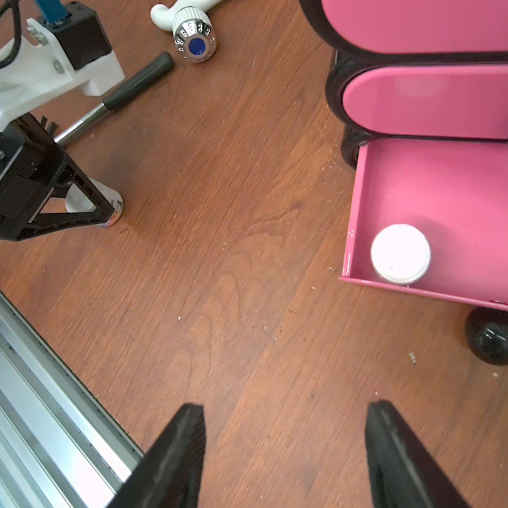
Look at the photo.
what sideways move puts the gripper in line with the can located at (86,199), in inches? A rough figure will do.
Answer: Looks like 7 inches left.
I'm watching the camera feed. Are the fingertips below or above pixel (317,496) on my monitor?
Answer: The fingertips appear above pixel (317,496) in the 2D image.
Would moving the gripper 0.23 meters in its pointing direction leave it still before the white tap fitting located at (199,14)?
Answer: Yep.
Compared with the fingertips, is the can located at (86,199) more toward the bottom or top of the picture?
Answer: The can located at (86,199) is closer to the top edge than the fingertips.
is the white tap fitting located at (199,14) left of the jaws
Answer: Yep.
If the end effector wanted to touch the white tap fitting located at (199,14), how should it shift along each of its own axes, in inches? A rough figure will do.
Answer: Move the gripper 3 inches left, 4 inches up and 12 inches forward.
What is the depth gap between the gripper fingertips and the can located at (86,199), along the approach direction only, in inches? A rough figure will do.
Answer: Roughly 8 inches.
